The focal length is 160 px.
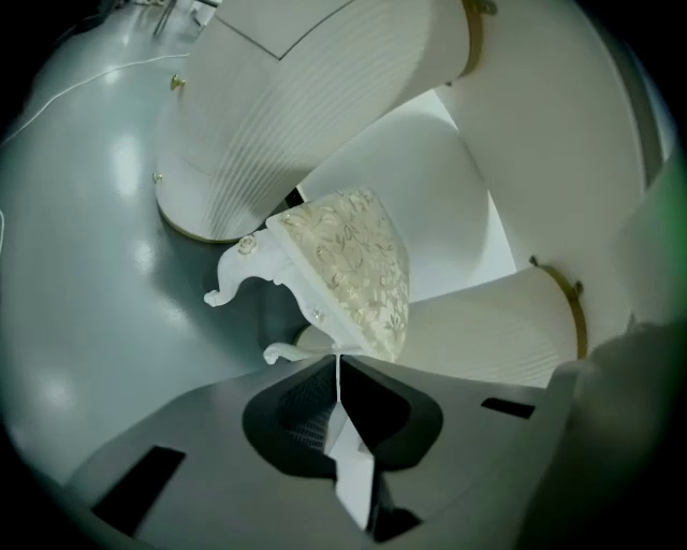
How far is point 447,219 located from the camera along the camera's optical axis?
0.483m

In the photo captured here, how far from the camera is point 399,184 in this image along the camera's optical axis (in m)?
0.498

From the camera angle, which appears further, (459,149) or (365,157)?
(365,157)

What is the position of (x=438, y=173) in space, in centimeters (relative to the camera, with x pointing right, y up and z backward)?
(31.4, 33.4, -43.2)

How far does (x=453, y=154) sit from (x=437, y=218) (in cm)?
22.3

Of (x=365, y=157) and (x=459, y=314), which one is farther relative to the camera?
(x=365, y=157)

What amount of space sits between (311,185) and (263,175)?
0.400 meters

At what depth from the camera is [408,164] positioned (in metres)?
0.458

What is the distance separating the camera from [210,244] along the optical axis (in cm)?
42.3

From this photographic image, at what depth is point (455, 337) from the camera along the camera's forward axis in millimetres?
242

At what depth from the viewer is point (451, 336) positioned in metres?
0.248

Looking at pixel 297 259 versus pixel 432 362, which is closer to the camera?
pixel 297 259

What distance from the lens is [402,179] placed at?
0.489m

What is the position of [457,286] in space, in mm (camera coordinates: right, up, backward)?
(457, -43, -561)

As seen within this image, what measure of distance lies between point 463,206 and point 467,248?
0.489 ft

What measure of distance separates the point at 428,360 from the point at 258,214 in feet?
1.713

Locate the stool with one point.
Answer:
(350, 274)

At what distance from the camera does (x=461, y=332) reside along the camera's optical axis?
241 millimetres
